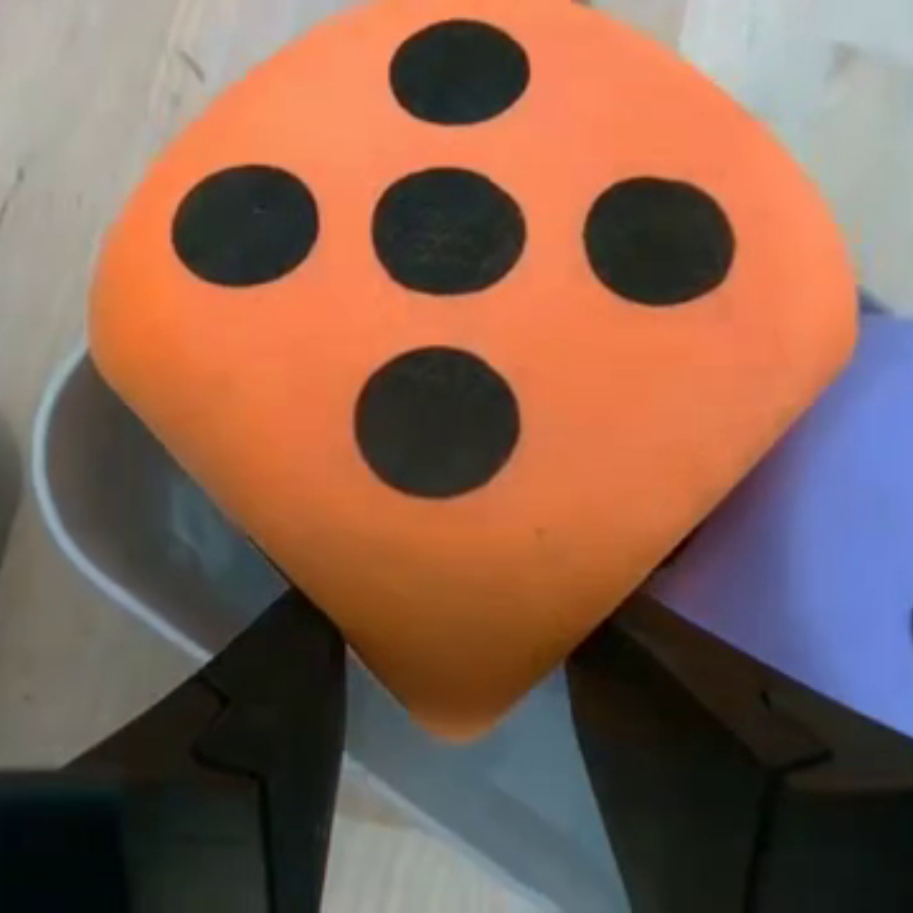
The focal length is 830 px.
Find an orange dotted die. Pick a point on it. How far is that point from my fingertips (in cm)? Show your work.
Where the fingertips would meet: at (451, 602), depth ≈ 10.9 cm
Orange dotted die: at (478, 303), depth ≈ 8.6 cm
Forward = object depth − fingertip depth = 8.6 − 10.9 = -2.3 cm
Right of the fingertips ≈ 0.1 cm
Down from the fingertips ≈ -3.5 cm
Distance = √(forward² + right² + down²) = √((-2.3)² + 0.1² + (-3.5)²) = 4.2 cm
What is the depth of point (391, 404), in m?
0.084
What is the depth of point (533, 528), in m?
0.080
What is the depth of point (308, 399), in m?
0.084
